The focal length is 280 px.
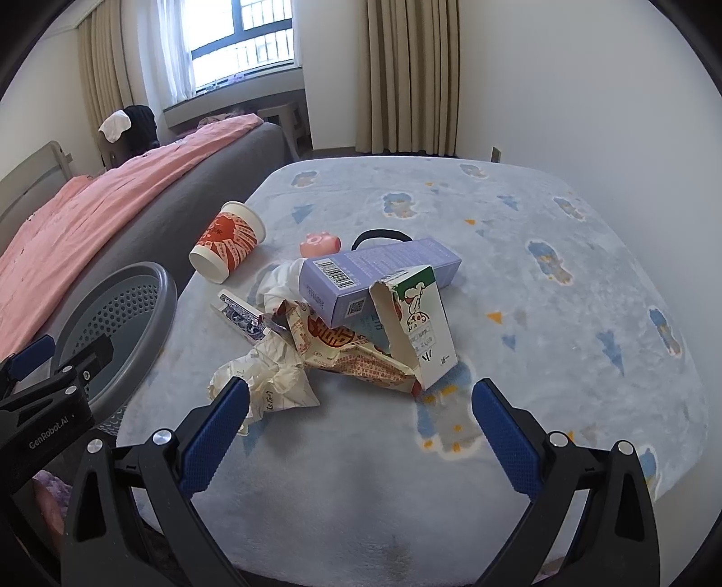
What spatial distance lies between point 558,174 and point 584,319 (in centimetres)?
73.0

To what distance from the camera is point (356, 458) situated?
0.554 ft

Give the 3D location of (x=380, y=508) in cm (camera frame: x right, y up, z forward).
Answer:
(1.2, -13.3, 14.3)

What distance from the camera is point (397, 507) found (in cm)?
14.3

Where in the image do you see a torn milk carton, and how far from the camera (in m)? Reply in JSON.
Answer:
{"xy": [424, 325], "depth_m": 0.180}

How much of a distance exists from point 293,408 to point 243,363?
0.05m

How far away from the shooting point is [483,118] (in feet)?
3.70

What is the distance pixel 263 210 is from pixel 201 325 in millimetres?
236

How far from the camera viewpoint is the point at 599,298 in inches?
9.79

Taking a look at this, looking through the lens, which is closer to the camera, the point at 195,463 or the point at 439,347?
the point at 195,463

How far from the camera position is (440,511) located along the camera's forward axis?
138 millimetres

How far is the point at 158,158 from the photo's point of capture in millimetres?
600

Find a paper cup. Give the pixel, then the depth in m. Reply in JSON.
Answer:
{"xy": [226, 246], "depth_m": 0.275}

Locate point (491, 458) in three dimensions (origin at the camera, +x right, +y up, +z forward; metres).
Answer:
(0.092, -0.111, 0.158)

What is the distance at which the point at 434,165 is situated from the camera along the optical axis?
0.52 meters

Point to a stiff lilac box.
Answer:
[379, 276]

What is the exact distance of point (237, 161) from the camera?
74.6cm

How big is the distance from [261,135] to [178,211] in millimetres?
581

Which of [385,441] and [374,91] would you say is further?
[374,91]

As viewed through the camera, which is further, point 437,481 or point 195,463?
point 437,481

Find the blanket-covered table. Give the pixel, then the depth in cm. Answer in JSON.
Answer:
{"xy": [564, 343], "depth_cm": 21.5}
